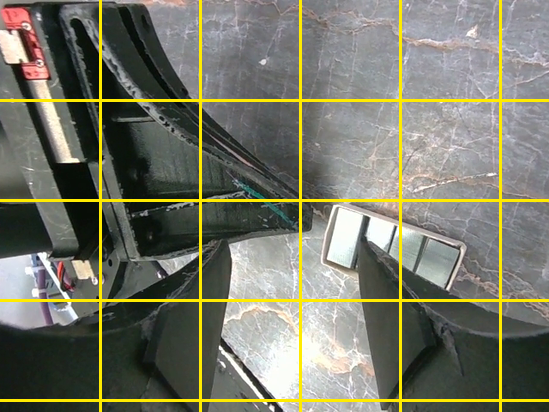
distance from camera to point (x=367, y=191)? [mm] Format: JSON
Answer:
{"answer_mm": 172}
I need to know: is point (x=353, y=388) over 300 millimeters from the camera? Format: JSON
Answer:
{"answer": false}
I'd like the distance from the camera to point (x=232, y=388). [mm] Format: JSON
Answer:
{"answer_mm": 237}
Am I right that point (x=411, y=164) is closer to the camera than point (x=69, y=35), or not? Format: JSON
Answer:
{"answer": false}
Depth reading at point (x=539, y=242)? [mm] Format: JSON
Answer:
{"answer_mm": 131}
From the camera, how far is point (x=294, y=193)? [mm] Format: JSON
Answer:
{"answer_mm": 171}
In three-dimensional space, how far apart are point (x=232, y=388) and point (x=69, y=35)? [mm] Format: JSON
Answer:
{"answer_mm": 210}
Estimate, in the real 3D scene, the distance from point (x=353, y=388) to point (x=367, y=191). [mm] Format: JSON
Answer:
{"answer_mm": 99}
